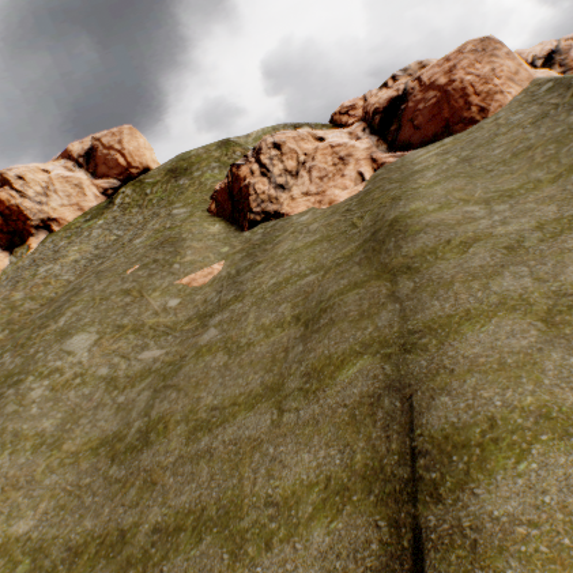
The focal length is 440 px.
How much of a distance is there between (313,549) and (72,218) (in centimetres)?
5534

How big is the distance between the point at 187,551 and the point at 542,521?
6.30 m

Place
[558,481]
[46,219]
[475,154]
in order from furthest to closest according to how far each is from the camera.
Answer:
[46,219] → [475,154] → [558,481]

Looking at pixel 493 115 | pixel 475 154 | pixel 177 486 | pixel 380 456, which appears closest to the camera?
pixel 380 456

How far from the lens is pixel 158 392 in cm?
1546

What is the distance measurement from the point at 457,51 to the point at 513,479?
27.3 meters

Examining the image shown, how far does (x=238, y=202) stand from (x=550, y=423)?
27.6 meters

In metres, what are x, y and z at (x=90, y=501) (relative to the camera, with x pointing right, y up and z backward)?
(-5.21, -5.58, -12.37)

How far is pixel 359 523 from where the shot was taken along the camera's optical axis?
7.09 metres

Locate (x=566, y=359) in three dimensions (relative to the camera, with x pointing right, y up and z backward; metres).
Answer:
(4.46, -1.11, -7.23)

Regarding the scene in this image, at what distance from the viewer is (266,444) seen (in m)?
10.1

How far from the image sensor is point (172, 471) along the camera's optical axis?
11408 millimetres

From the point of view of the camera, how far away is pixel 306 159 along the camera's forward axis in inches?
1203

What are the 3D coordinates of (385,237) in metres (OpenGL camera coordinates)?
(3.31, 1.72, -14.50)

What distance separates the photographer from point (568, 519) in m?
5.17

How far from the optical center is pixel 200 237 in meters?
30.3

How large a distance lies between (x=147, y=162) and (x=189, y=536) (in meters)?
57.3

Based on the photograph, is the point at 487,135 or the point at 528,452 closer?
the point at 528,452

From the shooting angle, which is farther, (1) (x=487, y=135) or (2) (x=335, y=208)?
(2) (x=335, y=208)

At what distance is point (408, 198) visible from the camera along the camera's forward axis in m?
17.0

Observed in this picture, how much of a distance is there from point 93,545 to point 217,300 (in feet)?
35.7

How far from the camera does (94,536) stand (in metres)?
11.1
